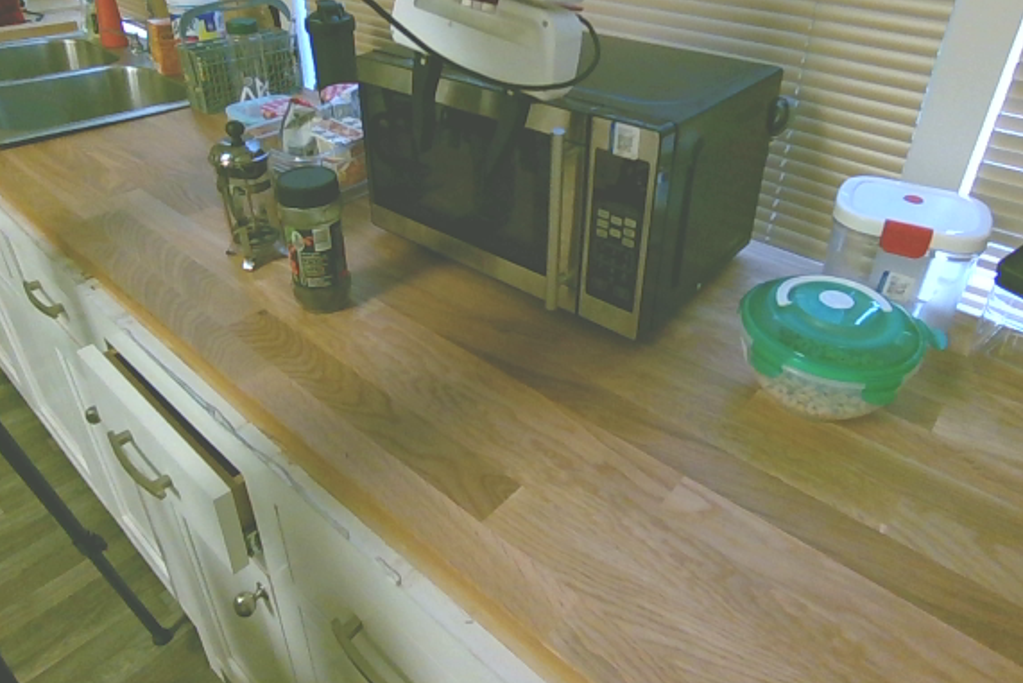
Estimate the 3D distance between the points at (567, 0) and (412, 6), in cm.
16.5
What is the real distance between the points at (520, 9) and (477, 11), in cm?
5.7
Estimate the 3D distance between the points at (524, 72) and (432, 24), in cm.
11.2
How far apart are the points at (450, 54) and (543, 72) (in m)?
0.105
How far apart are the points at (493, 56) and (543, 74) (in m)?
0.056
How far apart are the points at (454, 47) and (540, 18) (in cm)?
10.4
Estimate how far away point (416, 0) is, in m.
0.665
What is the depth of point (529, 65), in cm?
60.2
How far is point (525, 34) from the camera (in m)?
0.600
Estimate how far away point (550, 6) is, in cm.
57.9
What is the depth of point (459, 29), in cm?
63.9
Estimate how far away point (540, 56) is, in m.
0.593
